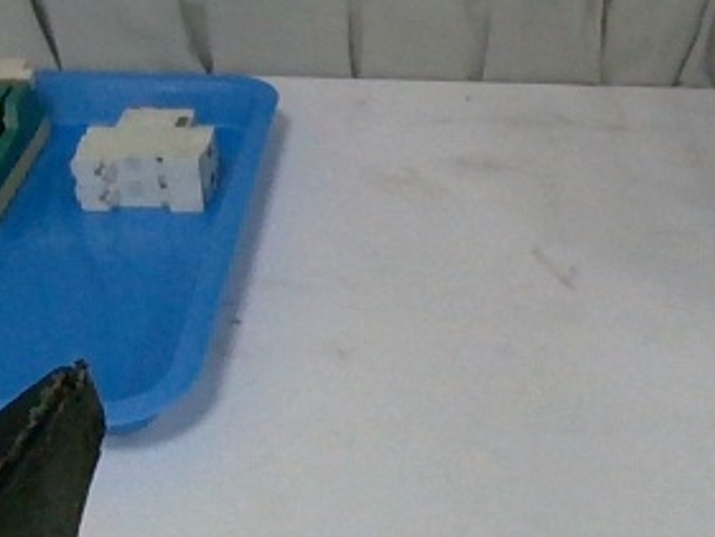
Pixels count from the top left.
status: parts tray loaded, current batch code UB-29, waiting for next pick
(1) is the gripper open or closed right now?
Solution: i can't tell, since only one dark finger is in view at the corner.
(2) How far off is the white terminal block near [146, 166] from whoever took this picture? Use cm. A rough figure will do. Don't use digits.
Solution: sixty centimetres
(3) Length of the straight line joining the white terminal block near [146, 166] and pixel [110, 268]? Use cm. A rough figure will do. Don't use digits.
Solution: seven centimetres
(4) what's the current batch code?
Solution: the current batch code is UB-29.
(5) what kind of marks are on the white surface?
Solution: faint smudges and scuffs
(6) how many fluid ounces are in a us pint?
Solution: there are 16 us fluid ounces in a us pint.
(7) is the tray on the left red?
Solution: no, it's blue
